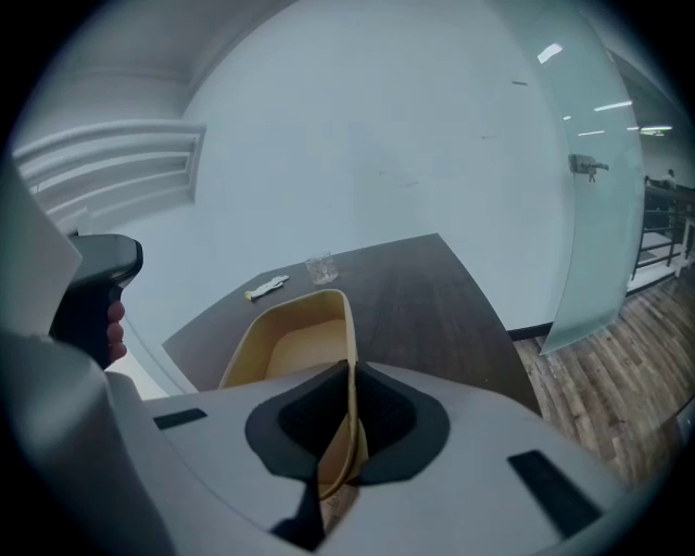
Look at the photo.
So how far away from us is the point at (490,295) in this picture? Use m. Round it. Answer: 0.79 meters.
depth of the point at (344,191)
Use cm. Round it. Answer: 78 centimeters.
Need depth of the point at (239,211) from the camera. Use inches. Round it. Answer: 40 inches.
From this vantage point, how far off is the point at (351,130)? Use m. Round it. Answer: 0.63 meters.
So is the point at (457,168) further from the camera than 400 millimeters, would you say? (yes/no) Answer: Yes.
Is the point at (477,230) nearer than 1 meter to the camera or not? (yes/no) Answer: Yes.
